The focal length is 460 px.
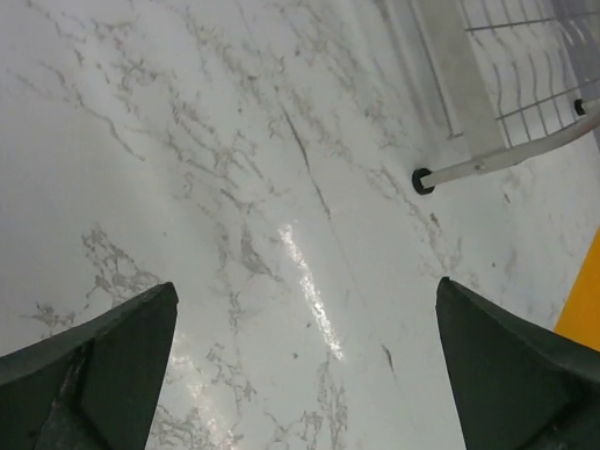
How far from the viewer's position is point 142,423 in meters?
0.12

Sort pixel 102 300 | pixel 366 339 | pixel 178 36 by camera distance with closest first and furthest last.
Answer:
pixel 102 300
pixel 178 36
pixel 366 339

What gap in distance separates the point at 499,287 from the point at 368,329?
184mm

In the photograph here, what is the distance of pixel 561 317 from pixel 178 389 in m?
0.45

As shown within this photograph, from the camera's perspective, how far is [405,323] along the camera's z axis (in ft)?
1.20

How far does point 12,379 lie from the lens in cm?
7.3

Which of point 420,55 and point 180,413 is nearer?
point 180,413

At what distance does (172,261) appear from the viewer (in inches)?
10.37

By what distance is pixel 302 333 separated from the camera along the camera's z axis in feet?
1.00

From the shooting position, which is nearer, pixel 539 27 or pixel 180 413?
pixel 180 413

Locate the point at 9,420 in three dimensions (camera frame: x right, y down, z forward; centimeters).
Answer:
(-4.3, 2.9, 6.7)

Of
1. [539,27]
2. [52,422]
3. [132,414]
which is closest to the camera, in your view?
[52,422]

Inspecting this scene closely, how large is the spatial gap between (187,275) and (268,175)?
89mm

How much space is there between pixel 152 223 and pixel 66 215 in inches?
1.74

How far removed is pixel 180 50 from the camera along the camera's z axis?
0.29 meters

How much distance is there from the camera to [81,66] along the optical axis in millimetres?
252

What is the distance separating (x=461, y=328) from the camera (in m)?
0.12

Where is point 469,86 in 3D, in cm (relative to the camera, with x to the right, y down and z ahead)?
(13.0, -10.6, 34.8)

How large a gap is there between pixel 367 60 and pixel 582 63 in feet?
1.07

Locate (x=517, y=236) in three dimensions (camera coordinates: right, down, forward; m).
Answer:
(0.233, 0.012, 0.481)

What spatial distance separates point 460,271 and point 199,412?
0.875ft

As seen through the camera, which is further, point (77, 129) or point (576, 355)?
point (77, 129)

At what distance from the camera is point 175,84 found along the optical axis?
282 millimetres
